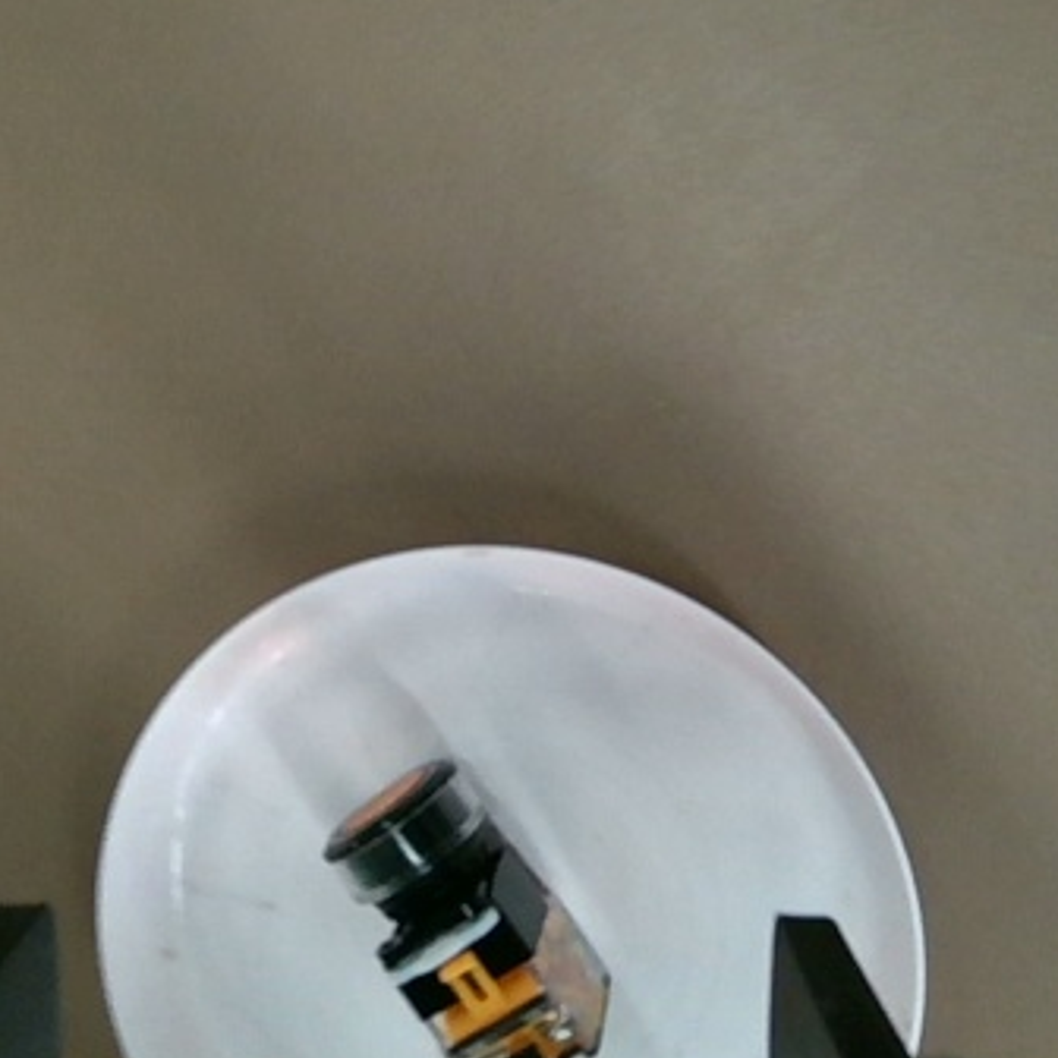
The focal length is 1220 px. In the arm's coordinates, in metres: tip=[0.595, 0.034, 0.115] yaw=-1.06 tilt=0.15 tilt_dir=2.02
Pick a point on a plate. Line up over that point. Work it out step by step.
Plate: at (647, 754)
Going straight down, the gripper lands at: (527, 716)
Error right in the image ≈ 0.026 m
Error up in the image ≈ -0.008 m
Image right, in the arm's axes = (cos(yaw), sin(yaw)) = (cos(-1.06), sin(-1.06)) = (0.489, -0.872)
Image up, in the arm's axes = (-sin(yaw), cos(yaw)) = (0.872, 0.489)
Move = error right × image right + error up × image up = 0.026 × (0.489, -0.872) + (-0.008) × (0.872, 0.489) = (0.006, -0.027) m
New position = tip + move = (0.595, 0.034) + (0.006, -0.027) = (0.601, 0.007) m
Distance to move = √(0.006² + (-0.027)²) = 0.028 m
Lined up already (within 0.02 m)? 0.028 ≥ 0.02, so no
